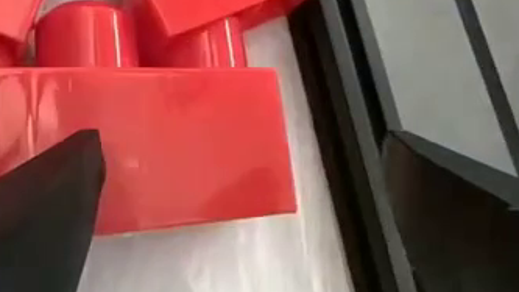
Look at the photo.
* **sideways offset of the large red brick at x=173, y=152 from fingertips:** Left: 14 mm
* **fingertip approach offset of the large red brick at x=173, y=152:** 16 mm
